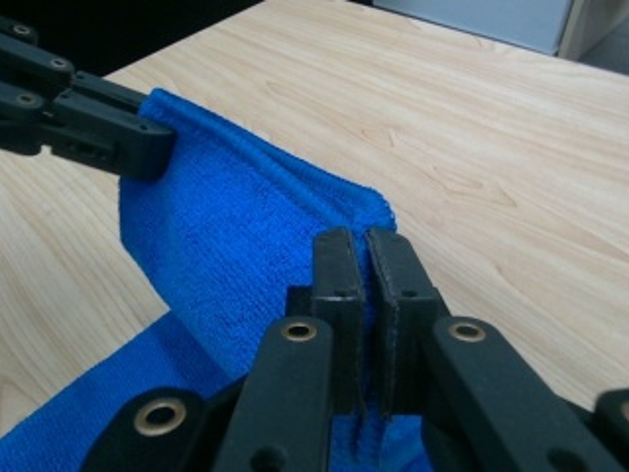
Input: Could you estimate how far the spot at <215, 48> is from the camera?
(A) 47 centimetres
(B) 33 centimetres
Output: (A)
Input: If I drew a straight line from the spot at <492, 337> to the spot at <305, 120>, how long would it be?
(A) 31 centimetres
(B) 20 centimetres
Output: (A)
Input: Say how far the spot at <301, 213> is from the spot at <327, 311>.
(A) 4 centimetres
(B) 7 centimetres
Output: (A)
